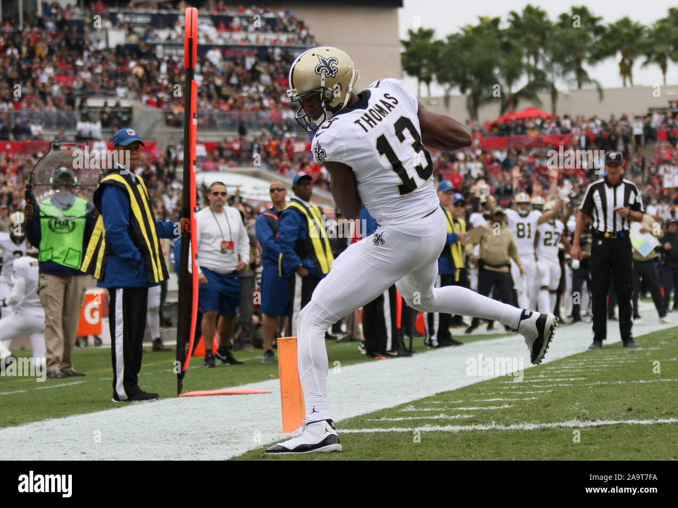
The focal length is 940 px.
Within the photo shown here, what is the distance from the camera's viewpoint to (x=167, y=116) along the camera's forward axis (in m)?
33.2

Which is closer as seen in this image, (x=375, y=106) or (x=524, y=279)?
(x=375, y=106)

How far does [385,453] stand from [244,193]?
909 inches

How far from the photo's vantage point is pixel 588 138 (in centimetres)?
3633

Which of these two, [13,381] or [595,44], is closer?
[13,381]

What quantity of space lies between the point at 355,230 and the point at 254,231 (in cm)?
327

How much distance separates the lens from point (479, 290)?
13776 mm

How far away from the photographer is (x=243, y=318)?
13076 millimetres

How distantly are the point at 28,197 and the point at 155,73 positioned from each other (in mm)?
31952

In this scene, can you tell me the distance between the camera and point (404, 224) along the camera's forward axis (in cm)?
472

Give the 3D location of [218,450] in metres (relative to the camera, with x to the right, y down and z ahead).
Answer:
(-0.60, 0.97, 4.64)

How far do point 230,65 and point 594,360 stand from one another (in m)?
36.8

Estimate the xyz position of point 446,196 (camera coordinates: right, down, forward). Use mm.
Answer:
(1392, -755, 12229)

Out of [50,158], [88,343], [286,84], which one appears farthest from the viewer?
[286,84]

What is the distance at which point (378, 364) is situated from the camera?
31.6 ft

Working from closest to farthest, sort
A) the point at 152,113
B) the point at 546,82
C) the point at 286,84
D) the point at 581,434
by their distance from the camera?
1. the point at 581,434
2. the point at 152,113
3. the point at 286,84
4. the point at 546,82

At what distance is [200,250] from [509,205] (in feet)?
49.0

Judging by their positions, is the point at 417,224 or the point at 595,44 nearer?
the point at 417,224

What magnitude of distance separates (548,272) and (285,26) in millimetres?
37741

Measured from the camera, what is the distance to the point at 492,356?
32.8 feet

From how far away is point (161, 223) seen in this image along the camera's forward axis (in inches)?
303

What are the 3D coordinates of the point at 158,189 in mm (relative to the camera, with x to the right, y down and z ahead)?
(-5144, -1851, 26774)
